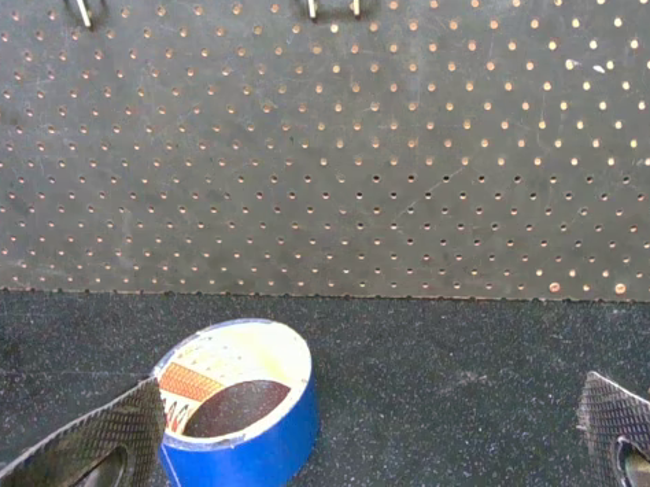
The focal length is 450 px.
gripper advance to level with the pegboard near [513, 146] (centimetres) ... 23.4
gripper advance to level with the blue tape roll (centimetres) ... 6.9
TCP centering move for the blue tape roll (centimetres) ... left 5.9 / down 12.1
the pegboard horizontal side vs hand ... right
